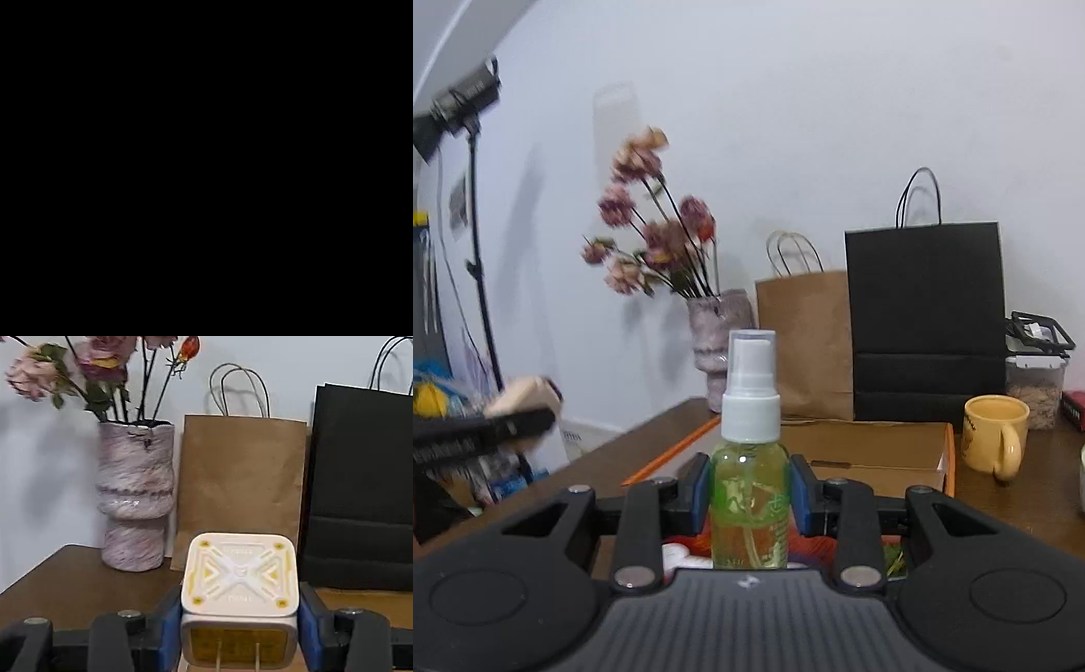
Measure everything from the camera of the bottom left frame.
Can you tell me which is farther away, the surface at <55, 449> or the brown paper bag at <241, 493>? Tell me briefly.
The surface at <55, 449> is deeper.
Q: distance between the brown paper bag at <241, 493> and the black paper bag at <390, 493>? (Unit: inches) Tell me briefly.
I get 9.2 in.
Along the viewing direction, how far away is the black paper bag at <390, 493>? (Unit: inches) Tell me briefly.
I'd estimate 23.7 in.
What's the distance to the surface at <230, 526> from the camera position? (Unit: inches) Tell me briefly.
Its depth is about 27.2 in.
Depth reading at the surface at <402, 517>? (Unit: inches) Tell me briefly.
23.8 in from the camera.
